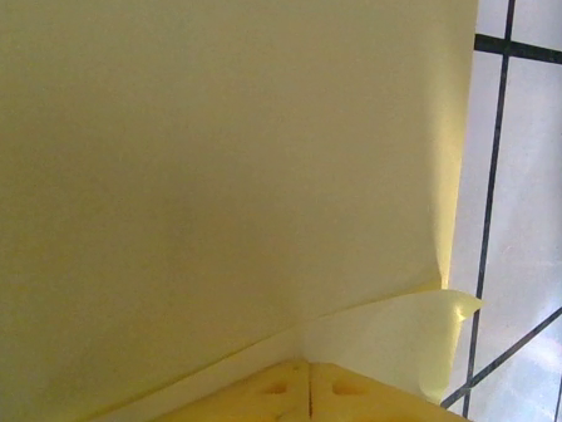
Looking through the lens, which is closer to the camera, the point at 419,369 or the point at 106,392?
the point at 106,392

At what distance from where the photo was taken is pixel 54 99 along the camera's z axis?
5.6 cm

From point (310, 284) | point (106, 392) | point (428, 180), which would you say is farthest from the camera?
point (428, 180)

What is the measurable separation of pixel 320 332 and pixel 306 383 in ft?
0.056

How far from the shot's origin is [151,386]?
7.3cm

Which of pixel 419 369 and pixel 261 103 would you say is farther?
pixel 419 369

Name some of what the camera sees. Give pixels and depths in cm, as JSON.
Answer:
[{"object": "paper", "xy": [211, 153], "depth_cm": 7.2}]

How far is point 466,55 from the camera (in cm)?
11.5

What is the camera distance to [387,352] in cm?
11.4

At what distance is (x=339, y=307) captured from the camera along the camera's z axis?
100 millimetres

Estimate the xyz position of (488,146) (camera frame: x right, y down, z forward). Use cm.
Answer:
(5.6, -1.7, 13.1)

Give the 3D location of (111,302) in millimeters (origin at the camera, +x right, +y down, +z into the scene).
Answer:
(-22, 12, 66)

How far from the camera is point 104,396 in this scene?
0.223ft

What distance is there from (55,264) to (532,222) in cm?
15.3

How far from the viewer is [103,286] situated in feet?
0.213

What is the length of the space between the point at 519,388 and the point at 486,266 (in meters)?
0.073

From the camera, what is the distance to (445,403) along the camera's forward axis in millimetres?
143

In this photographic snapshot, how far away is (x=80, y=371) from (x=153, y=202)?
0.024 meters
